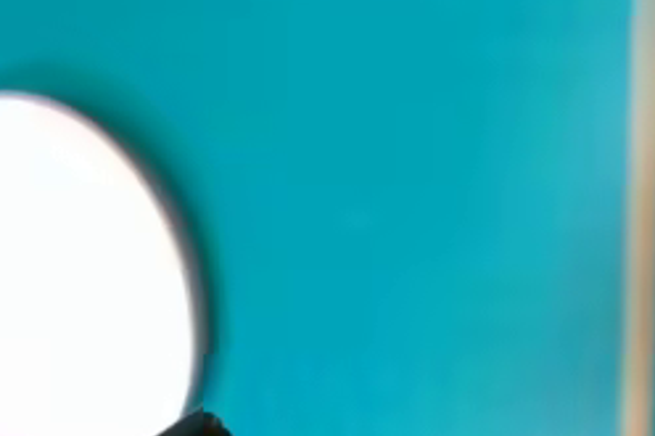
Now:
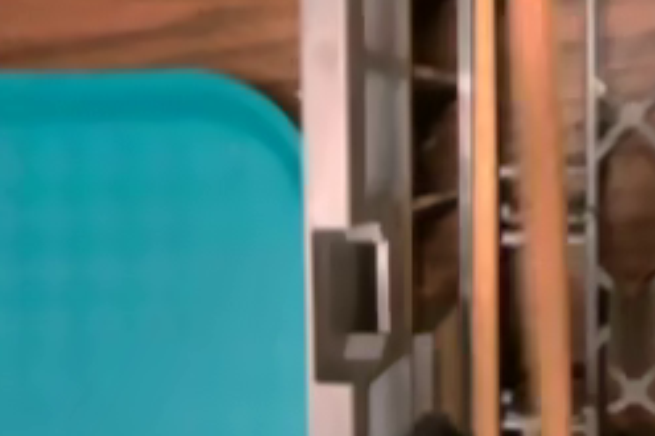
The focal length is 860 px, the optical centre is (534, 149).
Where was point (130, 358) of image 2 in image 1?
[513, 126]
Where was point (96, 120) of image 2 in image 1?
out of view
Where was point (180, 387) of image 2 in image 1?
[556, 154]
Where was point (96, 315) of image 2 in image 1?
[484, 88]
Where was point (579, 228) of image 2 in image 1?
out of view
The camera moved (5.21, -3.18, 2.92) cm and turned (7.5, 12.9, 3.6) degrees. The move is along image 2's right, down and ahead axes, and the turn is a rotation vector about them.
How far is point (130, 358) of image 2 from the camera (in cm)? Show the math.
In image 1: (513, 126)
Lens distortion: small
Corrected for the turn = (513, 126) rotated by (-7.5, -12.9, -3.6) degrees = (316, 248)
Disparity in x = 316 - 130 = 186 px
Pixels from centre = 316 - 534 = -218 px
Depth = (focal length · move right - pixels from centre · move ahead) / disparity = (860 · 5.21 - (-218) · 2.92) / 186 = (4480.6 - (-636.56)) / 186 = 5117.16 / 186 = 27.5 cm
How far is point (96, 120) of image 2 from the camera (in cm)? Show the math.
In image 1: out of view, so can't triangulate
Depth by eye ≈ 27.1 cm
